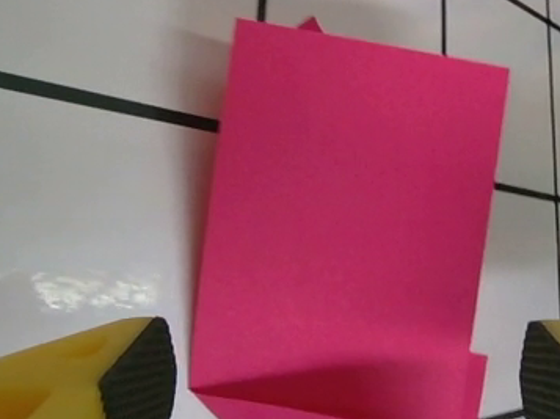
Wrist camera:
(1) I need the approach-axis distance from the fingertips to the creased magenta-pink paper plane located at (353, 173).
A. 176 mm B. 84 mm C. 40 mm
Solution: B
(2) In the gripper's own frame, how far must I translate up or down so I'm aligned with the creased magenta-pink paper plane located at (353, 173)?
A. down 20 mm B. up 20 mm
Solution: A
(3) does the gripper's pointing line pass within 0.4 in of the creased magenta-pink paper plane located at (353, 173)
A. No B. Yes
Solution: A
